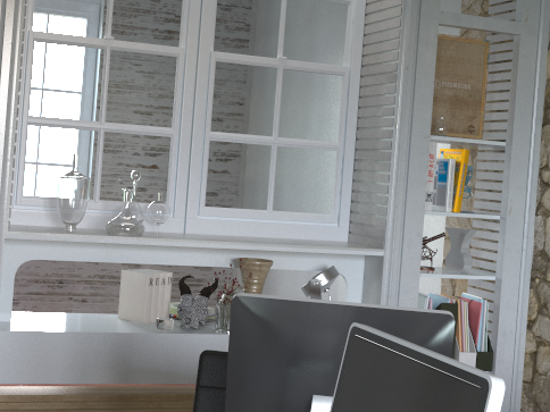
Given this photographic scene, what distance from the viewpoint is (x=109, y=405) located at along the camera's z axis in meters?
3.68

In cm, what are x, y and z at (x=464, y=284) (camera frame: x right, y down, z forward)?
(89, 37, 477)

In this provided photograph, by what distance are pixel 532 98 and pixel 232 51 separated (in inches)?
50.2

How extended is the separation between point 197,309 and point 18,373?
2.36ft

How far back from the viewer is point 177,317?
4.07 metres

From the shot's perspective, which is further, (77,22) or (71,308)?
(71,308)

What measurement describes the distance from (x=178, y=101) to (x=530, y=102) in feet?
4.83

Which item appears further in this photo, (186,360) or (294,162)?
(294,162)

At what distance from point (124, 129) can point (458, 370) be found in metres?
2.62

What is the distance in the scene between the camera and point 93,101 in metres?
3.95

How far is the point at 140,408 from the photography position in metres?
3.73

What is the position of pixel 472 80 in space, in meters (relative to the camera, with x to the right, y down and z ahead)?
(0.84, -0.54, 4.30)

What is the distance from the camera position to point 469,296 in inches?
173

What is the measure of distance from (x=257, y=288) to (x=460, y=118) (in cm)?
116

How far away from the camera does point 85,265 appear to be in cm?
740

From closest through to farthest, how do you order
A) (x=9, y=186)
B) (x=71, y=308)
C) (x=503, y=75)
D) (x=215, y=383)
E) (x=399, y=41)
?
(x=215, y=383) → (x=9, y=186) → (x=399, y=41) → (x=503, y=75) → (x=71, y=308)

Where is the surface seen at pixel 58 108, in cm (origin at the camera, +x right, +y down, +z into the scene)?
(-85, -38, 390)

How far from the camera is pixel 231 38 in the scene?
13.6 ft

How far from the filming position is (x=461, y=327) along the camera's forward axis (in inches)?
168

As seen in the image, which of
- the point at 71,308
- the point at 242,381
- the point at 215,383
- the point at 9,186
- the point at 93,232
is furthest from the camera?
the point at 71,308

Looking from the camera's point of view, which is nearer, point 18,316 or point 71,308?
point 18,316

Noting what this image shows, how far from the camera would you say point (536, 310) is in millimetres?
4232

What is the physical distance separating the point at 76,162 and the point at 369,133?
1.24 metres
